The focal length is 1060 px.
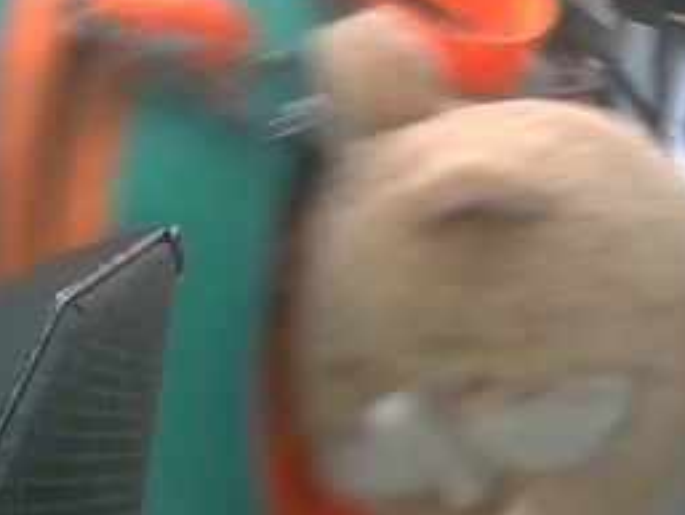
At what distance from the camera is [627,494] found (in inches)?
6.55

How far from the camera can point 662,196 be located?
16.2 cm

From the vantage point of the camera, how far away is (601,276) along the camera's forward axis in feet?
0.512

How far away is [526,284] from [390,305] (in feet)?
0.067

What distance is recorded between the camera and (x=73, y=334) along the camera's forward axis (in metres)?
0.076

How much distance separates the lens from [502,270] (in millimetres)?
157

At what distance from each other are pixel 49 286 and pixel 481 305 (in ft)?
0.290

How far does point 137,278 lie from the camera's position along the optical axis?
9.2 centimetres

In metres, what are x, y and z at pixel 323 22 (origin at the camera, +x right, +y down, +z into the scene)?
(-0.003, -0.038, 0.168)

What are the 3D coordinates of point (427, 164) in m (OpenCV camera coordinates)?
(0.013, -0.014, 0.159)

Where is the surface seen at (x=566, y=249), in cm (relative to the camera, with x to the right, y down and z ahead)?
(3.4, -0.1, 15.6)

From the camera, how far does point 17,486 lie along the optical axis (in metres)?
0.066

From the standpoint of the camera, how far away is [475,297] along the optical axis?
0.158 m

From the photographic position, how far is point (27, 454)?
2.68 inches
